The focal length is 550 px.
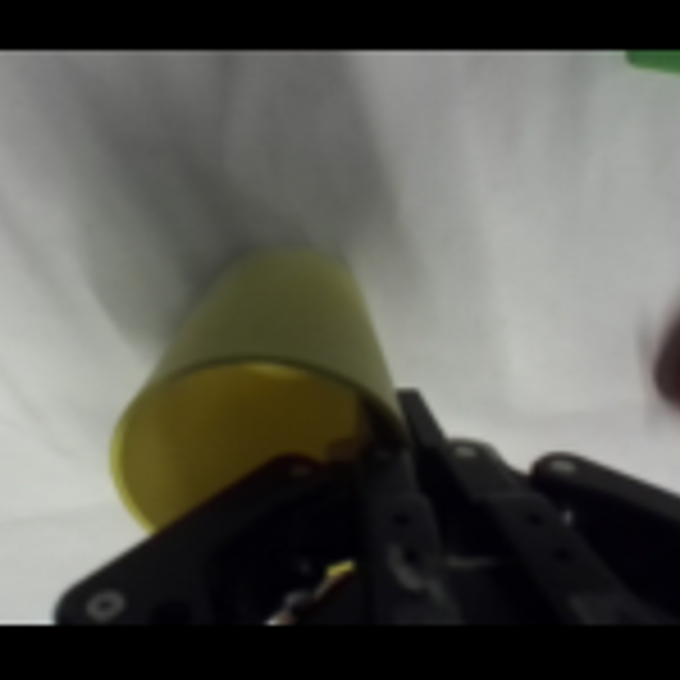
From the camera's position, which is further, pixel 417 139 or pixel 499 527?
pixel 417 139

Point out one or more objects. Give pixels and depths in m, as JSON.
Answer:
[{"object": "yellow cup", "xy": [253, 385], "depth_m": 0.196}]

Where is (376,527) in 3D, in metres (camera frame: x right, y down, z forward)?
(0.006, 0.030, 0.088)

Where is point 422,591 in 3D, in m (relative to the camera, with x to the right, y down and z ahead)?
(0.011, 0.034, 0.076)

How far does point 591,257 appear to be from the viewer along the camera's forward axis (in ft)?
0.70

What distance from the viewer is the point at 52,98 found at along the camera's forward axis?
0.16m

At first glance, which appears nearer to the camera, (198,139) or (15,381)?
(198,139)

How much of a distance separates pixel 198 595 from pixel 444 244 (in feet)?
0.50

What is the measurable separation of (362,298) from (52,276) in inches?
4.31

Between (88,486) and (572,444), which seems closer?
(88,486)

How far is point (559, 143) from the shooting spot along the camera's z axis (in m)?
0.19

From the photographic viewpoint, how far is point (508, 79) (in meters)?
0.18

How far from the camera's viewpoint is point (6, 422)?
211mm

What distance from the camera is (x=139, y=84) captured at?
0.532 ft

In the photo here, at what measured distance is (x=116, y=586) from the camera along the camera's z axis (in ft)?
0.26

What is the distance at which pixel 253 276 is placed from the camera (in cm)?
16.3

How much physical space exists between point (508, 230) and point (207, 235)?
10.7 centimetres

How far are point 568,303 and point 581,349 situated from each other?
0.94 inches
